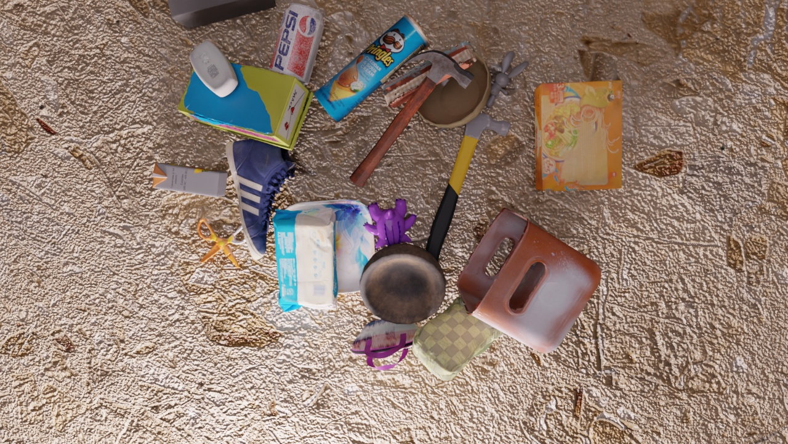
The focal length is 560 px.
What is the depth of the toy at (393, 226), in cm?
109.5
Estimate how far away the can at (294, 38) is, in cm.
106.4
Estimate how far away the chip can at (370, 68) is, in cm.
106.0
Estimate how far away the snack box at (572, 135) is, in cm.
104.8
